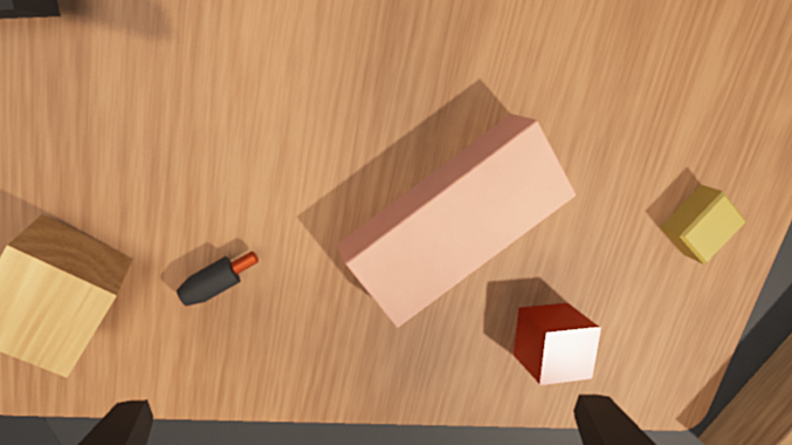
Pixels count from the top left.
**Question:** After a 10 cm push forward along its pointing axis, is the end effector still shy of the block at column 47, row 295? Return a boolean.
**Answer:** False

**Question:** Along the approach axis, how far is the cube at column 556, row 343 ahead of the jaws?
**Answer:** Around 9.4 cm.

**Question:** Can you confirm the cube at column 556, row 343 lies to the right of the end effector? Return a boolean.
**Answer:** True

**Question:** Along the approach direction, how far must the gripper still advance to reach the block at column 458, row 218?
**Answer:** Around 10.4 cm.

